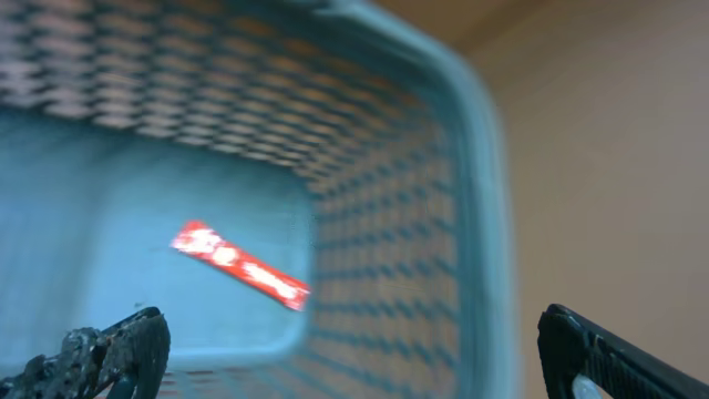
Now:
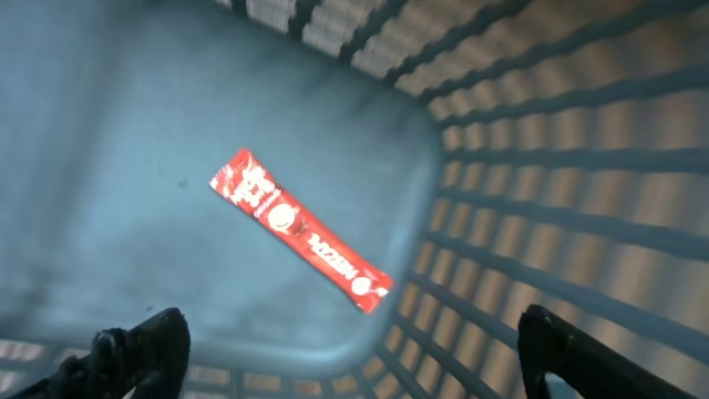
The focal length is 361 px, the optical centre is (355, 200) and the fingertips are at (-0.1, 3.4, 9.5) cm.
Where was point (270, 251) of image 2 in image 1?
[221, 281]
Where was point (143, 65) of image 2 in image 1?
[119, 183]
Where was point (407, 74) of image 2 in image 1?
[278, 155]
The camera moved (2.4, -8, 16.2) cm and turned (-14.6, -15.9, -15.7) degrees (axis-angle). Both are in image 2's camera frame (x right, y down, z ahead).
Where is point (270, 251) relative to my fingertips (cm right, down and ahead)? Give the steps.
Match in image 1: (221, 281)
Lens distortion: small
With the camera's turn undone = (221, 281) rotated by (14.6, 15.9, 15.7) degrees = (324, 163)
Shift in y = 163 - 251 = -88 px
Pixels from centre = 163 - 200 = -37 px
Depth = (focal length * move down - pixels from centre * move ahead) / shift = (361 * (-8) - (-37) * 16.2) / (-88) = (-2888 - (-599.4)) / (-88) = -2288.6 / (-88) = 26.0 cm
Right of the camera = (x - centre x) * depth / focal length = (270 - 355) * 26.0 / 361 = -6.1 cm
Down from the camera = (y - centre y) * depth / focal length = (251 - 200) * 26.0 / 361 = 3.7 cm
From the fingertips = (right, down, depth) - fingertips = (-6.1, 3.7, 26.0) - (-0.1, 3.4, 9.5) = (-6.0, 0.3, 16.5) cm
Would closing now pinch that exact spot? no
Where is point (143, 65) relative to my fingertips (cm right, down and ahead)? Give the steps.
Match in image 1: (119, 183)
Lens distortion: small
With the camera's turn undone = (119, 183) rotated by (14.6, 15.9, 15.7) degrees = (256, 49)
Shift in x = 256 - 143 = 113 px
Pixels from centre = 256 - 355 = -99 px
Depth = (focal length * move right - pixels from centre * move ahead) / shift = (361 * 2.4 - (-99) * 16.2) / 113 = (866.4 - (-1603.8)) / 113 = 2470.2 / 113 = 21.9 cm
Right of the camera ~ -13.0 cm
Down from the camera ~ -8.3 cm
From the fingertips = (right, down, depth) - fingertips = (-13.0, -8.3, 21.9) - (-0.1, 3.4, 9.5) = (-12.9, -11.7, 12.4) cm
Would closing now pinch that exact spot? no
